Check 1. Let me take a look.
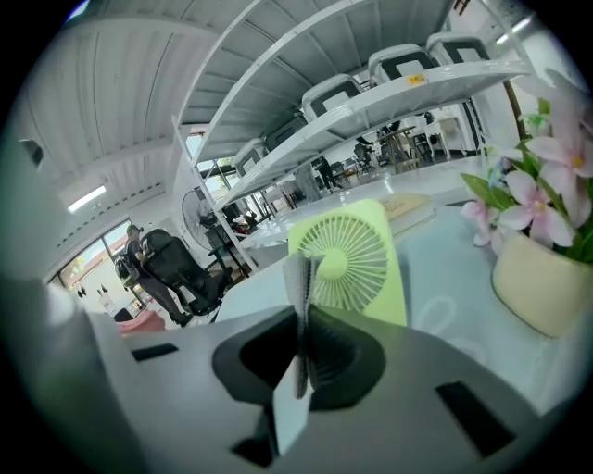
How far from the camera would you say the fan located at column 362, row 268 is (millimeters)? 133
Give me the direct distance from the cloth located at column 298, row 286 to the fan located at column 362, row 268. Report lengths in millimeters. 74
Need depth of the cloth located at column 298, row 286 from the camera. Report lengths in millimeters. 97
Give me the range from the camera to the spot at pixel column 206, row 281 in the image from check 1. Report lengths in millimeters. 1059
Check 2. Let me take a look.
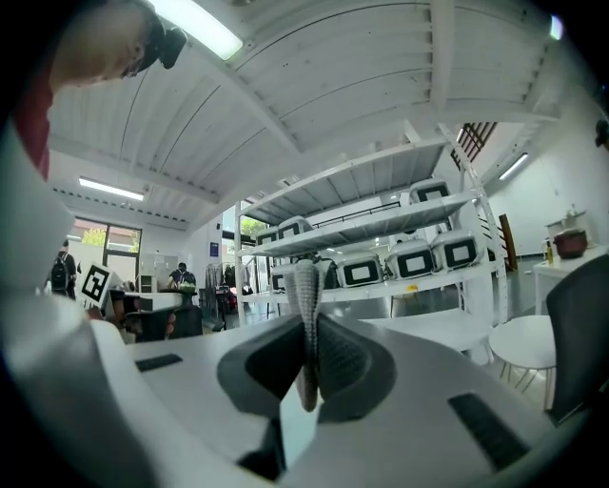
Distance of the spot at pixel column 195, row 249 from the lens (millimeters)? 3476
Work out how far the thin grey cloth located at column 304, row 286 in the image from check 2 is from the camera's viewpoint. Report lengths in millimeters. 98
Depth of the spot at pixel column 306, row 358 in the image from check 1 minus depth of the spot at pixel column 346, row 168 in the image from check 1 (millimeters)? -4531
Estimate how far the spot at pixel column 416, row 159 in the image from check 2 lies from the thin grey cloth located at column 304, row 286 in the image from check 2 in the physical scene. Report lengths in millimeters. 1311
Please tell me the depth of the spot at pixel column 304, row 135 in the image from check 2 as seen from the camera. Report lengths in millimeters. 1663
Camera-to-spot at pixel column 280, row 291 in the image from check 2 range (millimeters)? 1188
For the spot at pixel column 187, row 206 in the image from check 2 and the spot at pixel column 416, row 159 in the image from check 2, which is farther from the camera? spot at pixel column 187, row 206 in the image from check 2
